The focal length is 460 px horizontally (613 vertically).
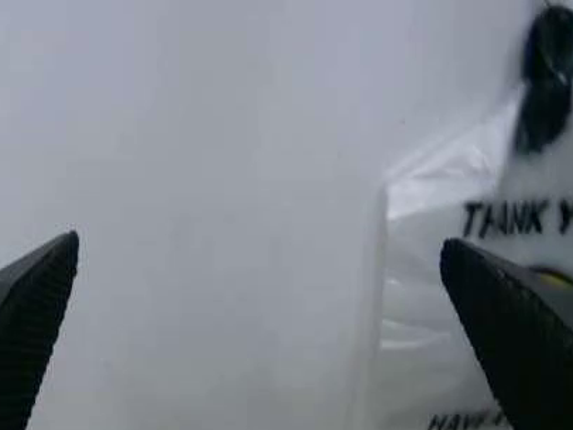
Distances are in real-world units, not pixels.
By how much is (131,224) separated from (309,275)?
16.3cm

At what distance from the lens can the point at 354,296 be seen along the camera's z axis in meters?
0.44

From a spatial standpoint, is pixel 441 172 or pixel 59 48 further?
pixel 441 172

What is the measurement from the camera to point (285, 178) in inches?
16.11

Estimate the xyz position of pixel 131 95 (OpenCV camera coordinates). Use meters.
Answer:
(-0.129, -0.075, 0.372)

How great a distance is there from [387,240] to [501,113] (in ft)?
0.43

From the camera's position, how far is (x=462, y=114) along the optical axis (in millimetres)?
439

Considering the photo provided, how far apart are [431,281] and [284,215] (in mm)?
136

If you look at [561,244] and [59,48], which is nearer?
[59,48]

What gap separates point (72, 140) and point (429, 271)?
0.32 metres

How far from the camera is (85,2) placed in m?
0.36

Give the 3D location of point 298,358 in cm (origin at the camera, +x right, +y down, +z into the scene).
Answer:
(1.0, 10.2, 43.1)

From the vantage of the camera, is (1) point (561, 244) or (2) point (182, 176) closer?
(2) point (182, 176)

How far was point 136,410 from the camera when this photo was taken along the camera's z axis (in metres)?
0.40

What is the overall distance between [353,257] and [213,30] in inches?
7.68

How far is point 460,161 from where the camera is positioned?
0.43 metres

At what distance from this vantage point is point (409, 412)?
17.09 inches

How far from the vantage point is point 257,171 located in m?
0.40

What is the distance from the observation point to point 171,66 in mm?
377

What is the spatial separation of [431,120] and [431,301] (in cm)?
12.1

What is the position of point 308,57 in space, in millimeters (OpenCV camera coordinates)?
(17, -100, 402)
